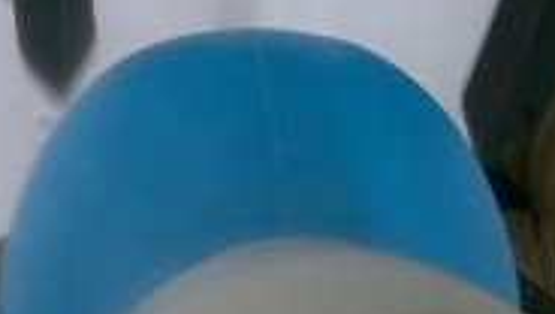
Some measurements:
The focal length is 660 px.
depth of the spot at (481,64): 14 cm
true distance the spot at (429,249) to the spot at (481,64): 7 cm
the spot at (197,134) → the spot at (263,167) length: 1 cm
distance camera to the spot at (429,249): 8 cm
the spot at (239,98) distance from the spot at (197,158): 1 cm
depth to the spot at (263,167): 8 cm
